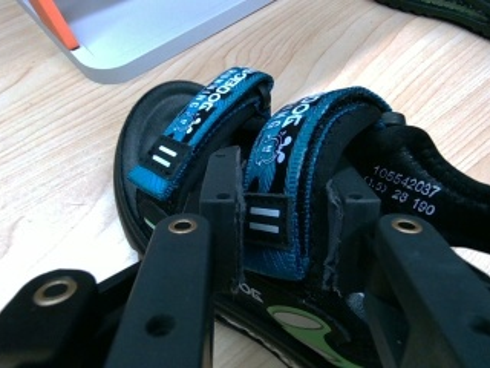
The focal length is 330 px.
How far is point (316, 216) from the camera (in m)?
0.092
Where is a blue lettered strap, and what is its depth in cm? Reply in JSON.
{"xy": [156, 174], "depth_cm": 11.6}
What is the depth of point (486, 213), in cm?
9.0
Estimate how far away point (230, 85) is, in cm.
12.9
